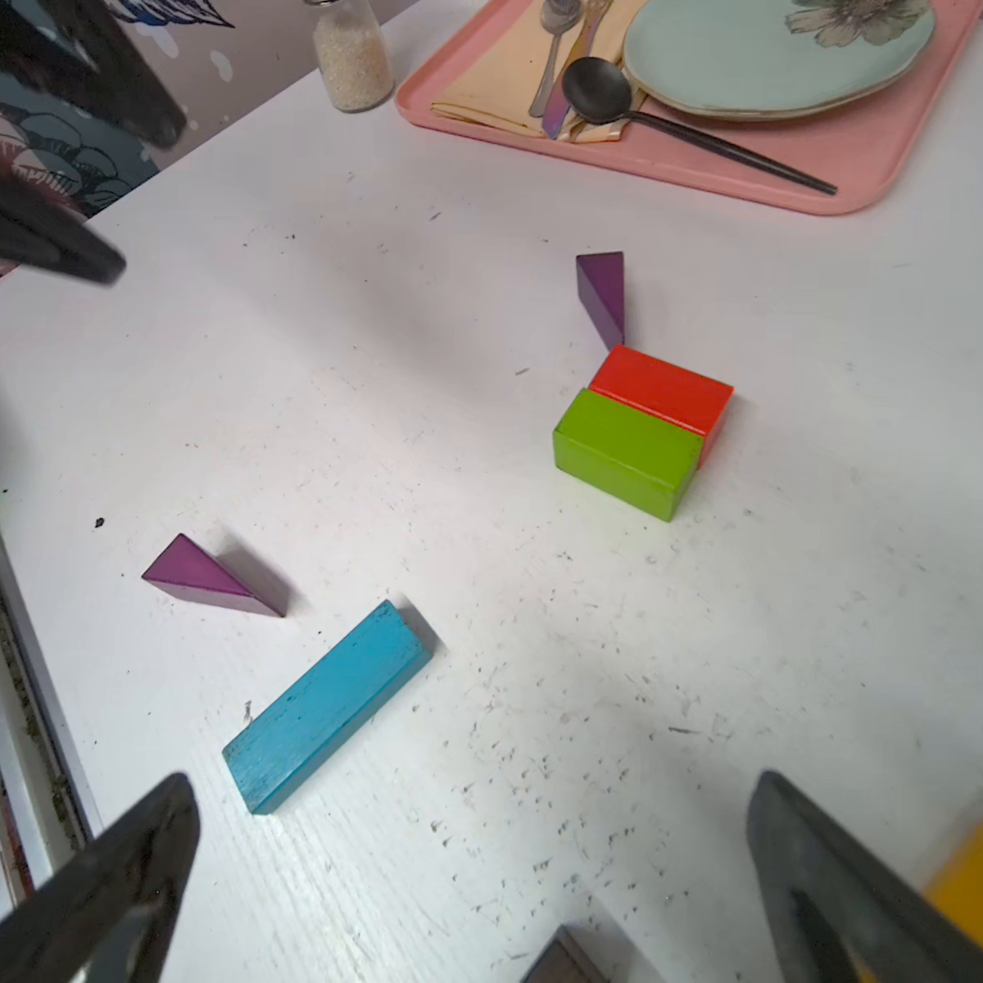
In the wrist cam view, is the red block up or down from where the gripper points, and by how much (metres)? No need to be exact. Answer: 0.01 up
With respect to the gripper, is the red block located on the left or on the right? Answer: right
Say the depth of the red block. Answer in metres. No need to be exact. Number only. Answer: 0.26
